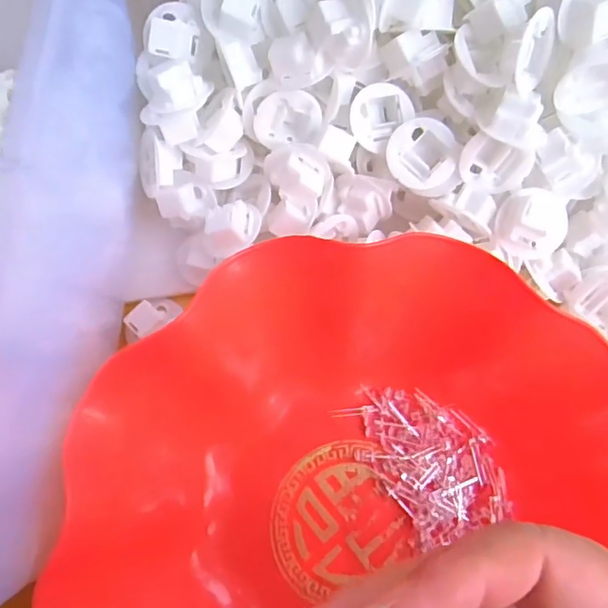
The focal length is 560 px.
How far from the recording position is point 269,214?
0.944ft

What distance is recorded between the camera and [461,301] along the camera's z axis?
0.757 ft

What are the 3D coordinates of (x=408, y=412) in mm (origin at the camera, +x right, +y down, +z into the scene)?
(50, 52, 266)

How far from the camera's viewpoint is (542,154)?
26.0cm

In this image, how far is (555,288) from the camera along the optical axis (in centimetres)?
27.4

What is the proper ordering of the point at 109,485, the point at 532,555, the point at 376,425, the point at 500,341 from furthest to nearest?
the point at 376,425, the point at 500,341, the point at 109,485, the point at 532,555

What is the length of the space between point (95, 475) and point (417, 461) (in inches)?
5.61

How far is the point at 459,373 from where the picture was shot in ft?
0.843

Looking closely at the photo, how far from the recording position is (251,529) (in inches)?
9.79

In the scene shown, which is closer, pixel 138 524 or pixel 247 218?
pixel 138 524

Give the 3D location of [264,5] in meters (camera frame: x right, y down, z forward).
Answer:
(-0.019, -0.143, 0.268)

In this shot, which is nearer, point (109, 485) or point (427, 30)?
point (109, 485)

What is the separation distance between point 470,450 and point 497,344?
0.056m

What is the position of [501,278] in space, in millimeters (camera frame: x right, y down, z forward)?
(77, -10, 217)

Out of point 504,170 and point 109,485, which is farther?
point 504,170

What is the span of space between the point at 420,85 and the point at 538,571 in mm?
220

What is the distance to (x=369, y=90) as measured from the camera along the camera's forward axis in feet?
0.886

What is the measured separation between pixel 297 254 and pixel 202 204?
0.098 m

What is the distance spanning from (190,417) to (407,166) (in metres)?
0.156

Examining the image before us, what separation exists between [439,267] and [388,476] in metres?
0.103

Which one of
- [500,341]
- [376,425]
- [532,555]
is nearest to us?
[532,555]

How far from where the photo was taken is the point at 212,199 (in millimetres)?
292

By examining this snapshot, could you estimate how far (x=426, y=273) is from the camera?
0.227m
